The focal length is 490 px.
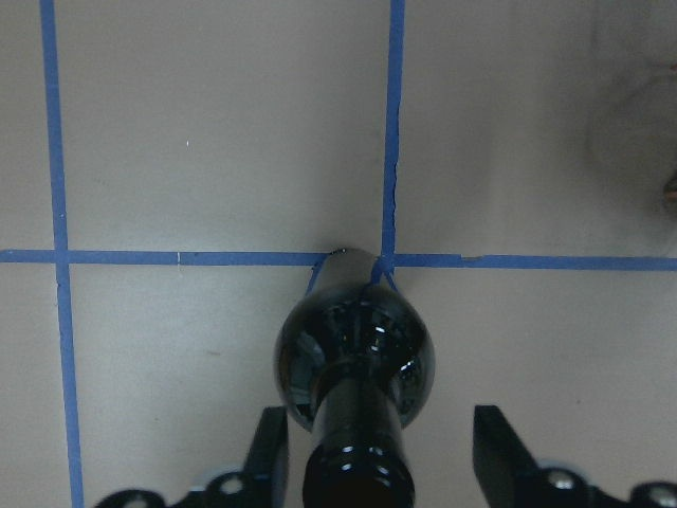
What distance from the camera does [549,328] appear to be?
0.370m

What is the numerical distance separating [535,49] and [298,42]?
0.165 meters

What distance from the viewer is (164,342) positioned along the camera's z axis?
371 mm

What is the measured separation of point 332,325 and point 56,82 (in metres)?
0.288

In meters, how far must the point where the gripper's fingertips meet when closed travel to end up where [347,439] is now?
0.035

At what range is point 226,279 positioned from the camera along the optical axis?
0.365 m

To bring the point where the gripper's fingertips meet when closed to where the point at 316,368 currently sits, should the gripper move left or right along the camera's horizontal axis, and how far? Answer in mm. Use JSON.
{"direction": "left", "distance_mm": 22}

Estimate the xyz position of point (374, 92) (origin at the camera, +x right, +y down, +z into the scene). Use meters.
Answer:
(0.022, -0.113, 0.345)

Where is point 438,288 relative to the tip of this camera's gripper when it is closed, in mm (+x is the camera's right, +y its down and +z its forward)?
(59, -32, 205)

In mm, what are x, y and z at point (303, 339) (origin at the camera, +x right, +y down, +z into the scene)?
(-17, 36, 203)

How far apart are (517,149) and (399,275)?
124mm

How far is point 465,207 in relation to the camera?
35.7 centimetres

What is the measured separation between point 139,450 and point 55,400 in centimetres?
7.5

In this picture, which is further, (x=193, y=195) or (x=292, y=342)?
(x=193, y=195)

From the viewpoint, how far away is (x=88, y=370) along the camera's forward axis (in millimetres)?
375

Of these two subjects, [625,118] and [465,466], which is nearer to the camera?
[625,118]

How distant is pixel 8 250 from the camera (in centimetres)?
36.1

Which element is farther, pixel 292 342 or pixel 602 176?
pixel 602 176

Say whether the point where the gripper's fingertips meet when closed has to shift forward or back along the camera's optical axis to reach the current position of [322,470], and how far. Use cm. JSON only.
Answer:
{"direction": "back", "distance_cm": 3.6}

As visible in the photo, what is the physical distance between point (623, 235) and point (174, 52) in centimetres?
34.9

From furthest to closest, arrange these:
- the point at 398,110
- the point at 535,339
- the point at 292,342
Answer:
the point at 535,339, the point at 398,110, the point at 292,342

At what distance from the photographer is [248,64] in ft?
1.123

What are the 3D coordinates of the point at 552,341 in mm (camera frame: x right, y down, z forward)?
(159, 67, 371)

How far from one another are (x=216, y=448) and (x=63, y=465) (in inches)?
4.83

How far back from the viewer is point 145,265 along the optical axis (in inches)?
14.29

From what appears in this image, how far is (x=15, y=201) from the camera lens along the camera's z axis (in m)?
0.356

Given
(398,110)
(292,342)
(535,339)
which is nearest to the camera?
(292,342)
